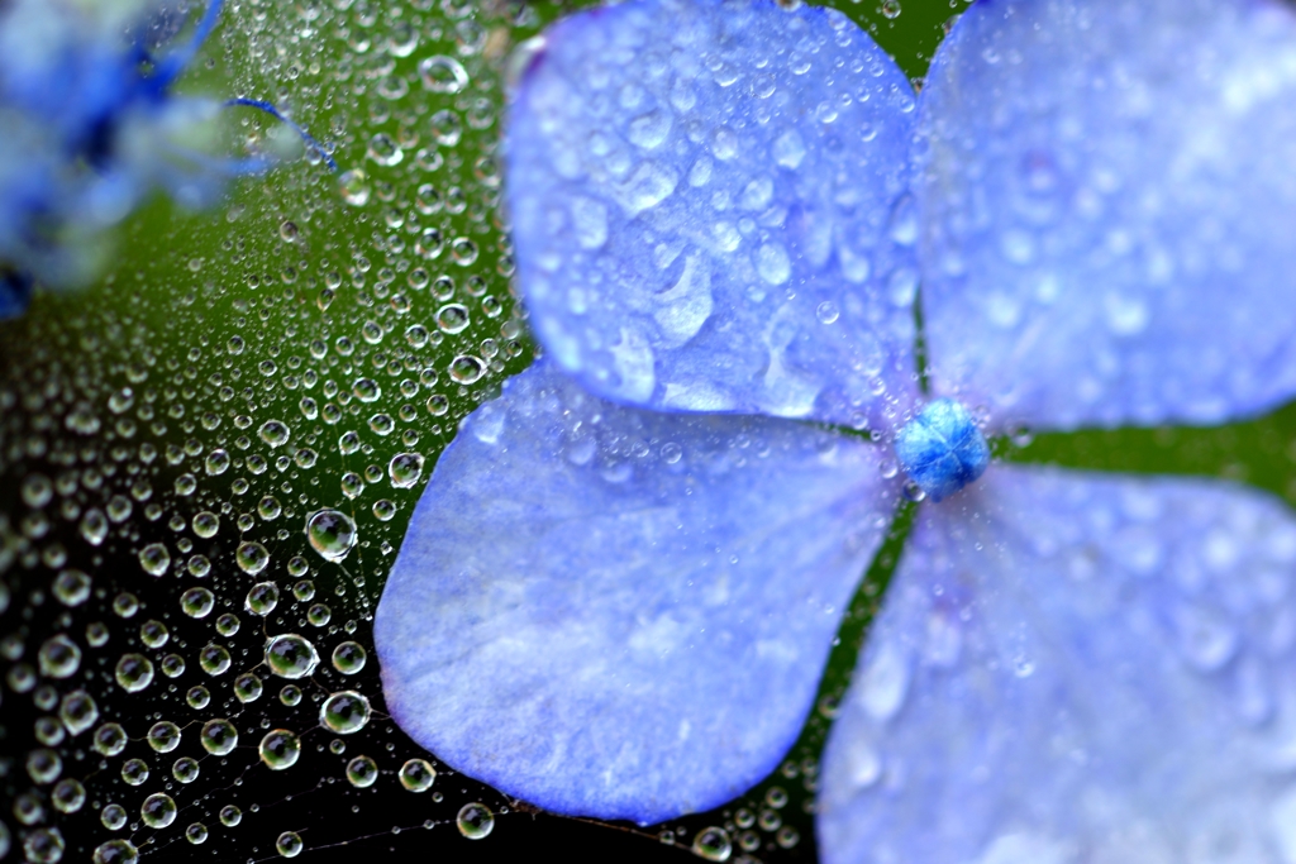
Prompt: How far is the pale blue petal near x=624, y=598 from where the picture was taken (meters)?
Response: Approximately 0.051 m.

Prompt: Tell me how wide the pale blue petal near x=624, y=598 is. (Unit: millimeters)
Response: 14 mm, roughly.

